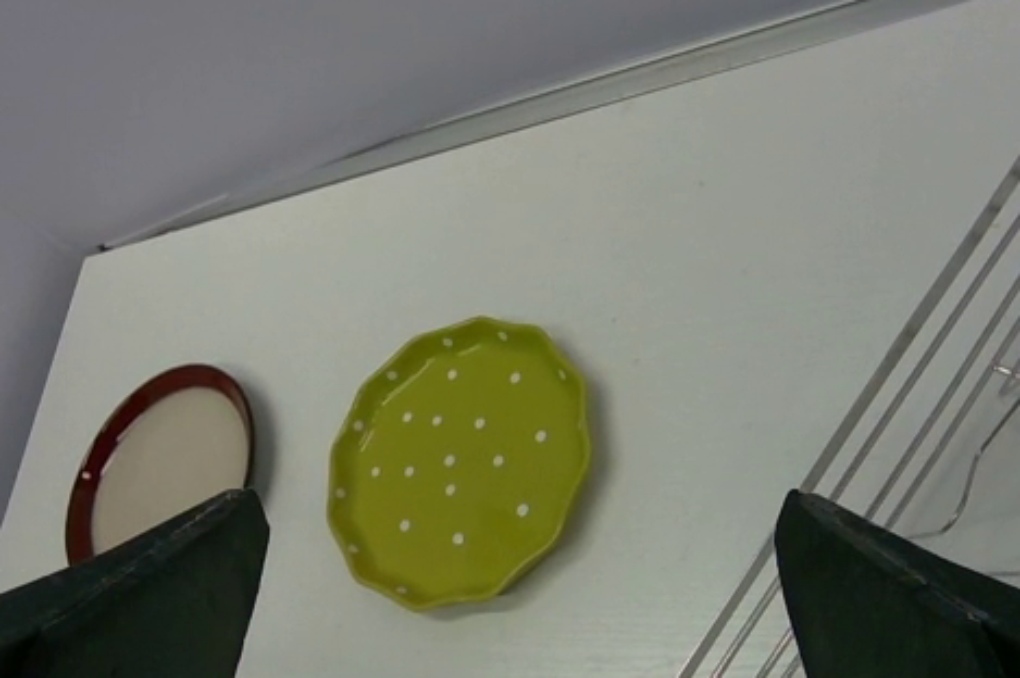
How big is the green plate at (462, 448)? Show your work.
Actual span ≈ 19.3 cm
Edge pixels: (392, 598), (528, 326)
Apparent span = √((528 - 392)² + (598 - 326)²) = 304 px
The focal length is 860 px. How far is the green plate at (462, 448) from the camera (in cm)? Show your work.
Depth = focal length · actual span / apparent span = 860 · 19.3 / 304 = 54.6 cm
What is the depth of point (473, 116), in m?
0.71
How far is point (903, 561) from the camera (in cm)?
10.5
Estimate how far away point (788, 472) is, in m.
0.46
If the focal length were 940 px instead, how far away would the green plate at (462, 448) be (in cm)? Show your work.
Depth = focal length · actual span / apparent span = 940 · 19.3 / 304 = 59.7 cm
